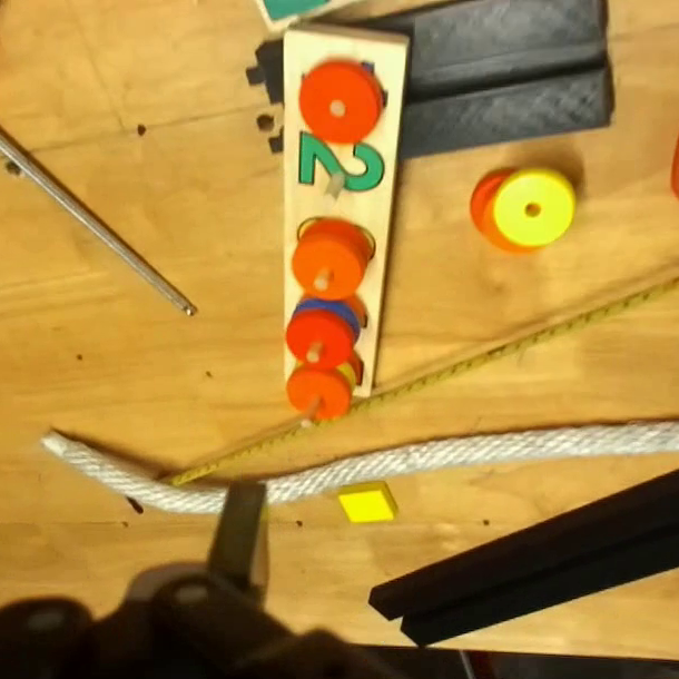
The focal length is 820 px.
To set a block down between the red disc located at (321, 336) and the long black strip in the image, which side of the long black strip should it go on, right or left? left
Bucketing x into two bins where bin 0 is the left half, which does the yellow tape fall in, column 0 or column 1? column 1
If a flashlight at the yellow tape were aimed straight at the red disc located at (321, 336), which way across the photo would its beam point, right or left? left
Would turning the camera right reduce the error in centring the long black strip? yes
